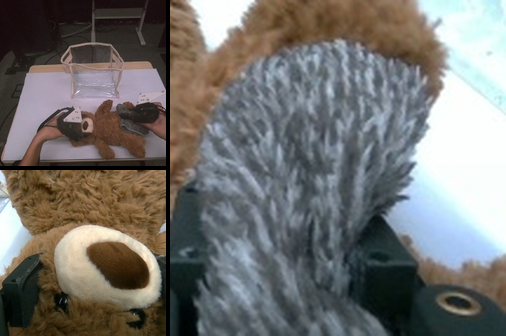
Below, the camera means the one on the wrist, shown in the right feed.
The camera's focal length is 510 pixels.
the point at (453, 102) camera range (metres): 0.286
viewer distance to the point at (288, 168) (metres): 0.086
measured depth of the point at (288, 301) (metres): 0.070
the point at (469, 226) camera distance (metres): 0.239
